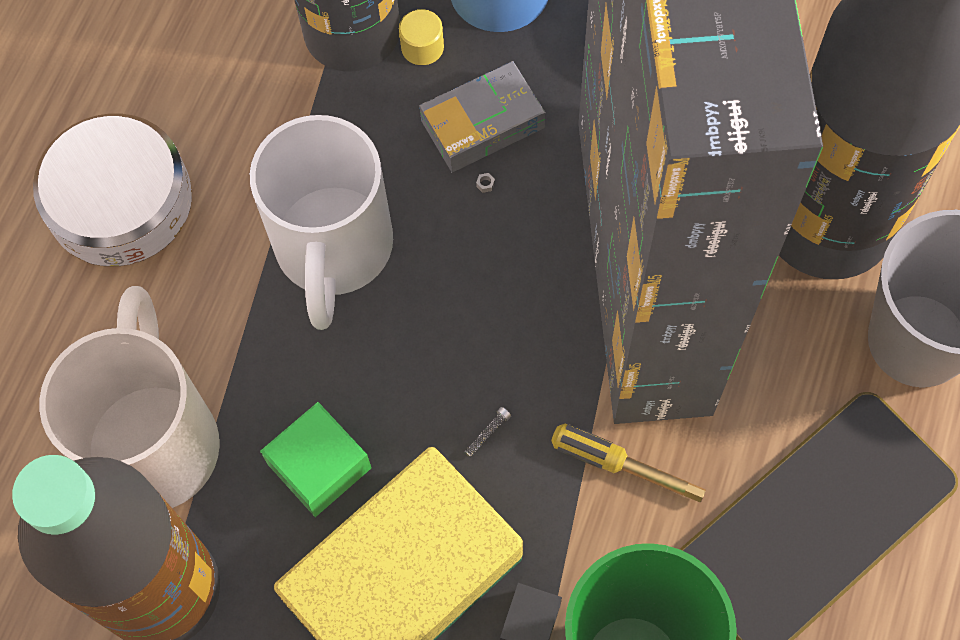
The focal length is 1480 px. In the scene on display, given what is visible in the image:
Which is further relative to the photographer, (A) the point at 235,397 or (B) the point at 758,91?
(A) the point at 235,397

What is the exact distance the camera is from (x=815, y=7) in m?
0.908

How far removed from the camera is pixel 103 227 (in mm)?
825

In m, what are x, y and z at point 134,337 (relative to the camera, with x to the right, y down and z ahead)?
(-0.174, 0.009, 0.747)

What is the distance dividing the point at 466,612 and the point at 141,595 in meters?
0.183

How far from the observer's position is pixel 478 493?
76.4 centimetres

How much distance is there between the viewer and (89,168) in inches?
33.02

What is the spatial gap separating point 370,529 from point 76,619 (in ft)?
0.546

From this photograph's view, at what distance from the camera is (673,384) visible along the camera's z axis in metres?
0.756

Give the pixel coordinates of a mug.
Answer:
(131, 404)

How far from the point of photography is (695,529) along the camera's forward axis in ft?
2.595

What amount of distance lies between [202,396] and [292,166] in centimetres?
13.8

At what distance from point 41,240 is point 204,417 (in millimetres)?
171

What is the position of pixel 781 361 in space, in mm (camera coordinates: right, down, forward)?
(168, 23, 825)

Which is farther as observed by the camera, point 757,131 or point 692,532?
point 692,532

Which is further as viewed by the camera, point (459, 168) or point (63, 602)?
point (459, 168)

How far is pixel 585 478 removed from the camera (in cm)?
80.2

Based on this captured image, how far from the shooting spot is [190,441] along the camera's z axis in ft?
2.472

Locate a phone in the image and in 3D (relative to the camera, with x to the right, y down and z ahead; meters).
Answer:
(822, 518), at (0.181, 0.105, 0.783)
